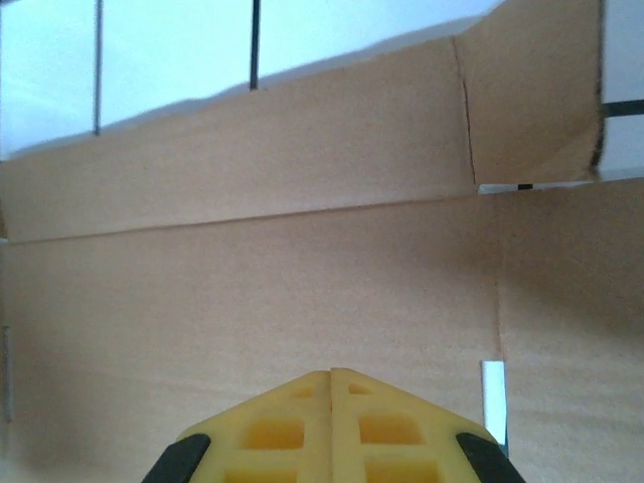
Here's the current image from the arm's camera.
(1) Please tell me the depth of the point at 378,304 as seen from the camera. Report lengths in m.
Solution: 0.137 m
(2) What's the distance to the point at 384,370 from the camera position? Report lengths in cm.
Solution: 13.6 cm
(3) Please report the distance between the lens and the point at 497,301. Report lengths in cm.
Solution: 12.0 cm
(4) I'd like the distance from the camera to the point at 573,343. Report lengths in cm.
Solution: 11.1 cm
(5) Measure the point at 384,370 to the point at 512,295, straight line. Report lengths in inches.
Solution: 1.9 in
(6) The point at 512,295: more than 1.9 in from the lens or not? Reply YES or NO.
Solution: YES
